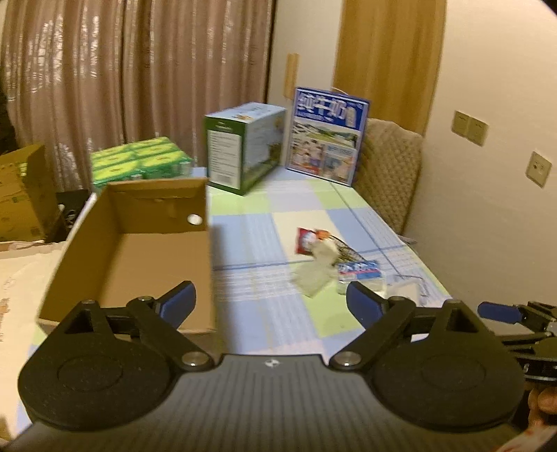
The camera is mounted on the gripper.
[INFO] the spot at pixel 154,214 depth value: 49.7 cm
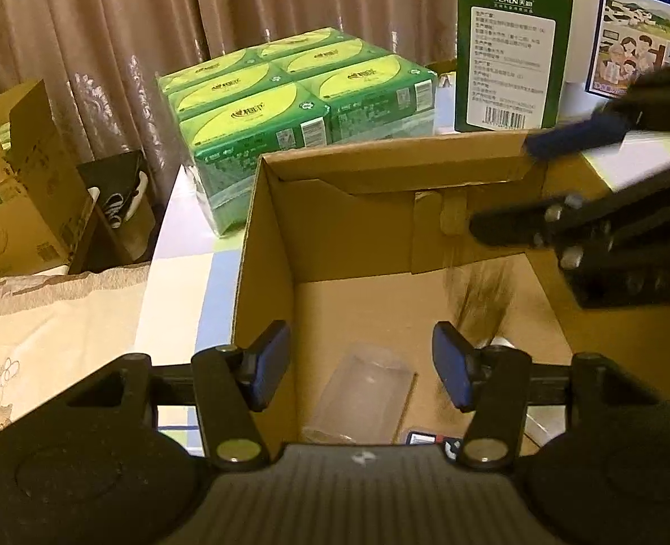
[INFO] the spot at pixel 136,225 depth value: 130.1 cm
